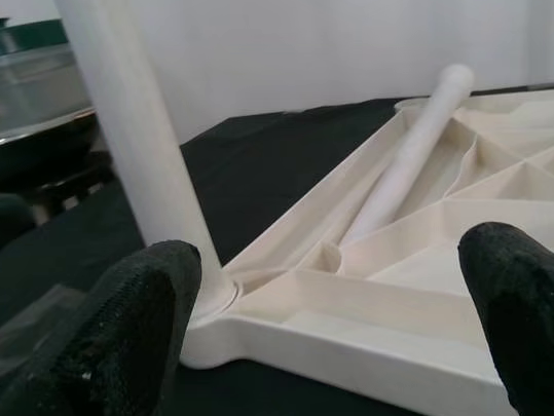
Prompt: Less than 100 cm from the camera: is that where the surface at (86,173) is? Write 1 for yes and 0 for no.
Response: 1

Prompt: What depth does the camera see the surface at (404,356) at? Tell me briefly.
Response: Depth: 17.6 cm.

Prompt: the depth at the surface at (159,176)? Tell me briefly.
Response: Maybe 19.4 cm.

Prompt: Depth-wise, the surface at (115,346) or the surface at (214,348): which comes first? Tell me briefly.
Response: The surface at (115,346) sits closer.

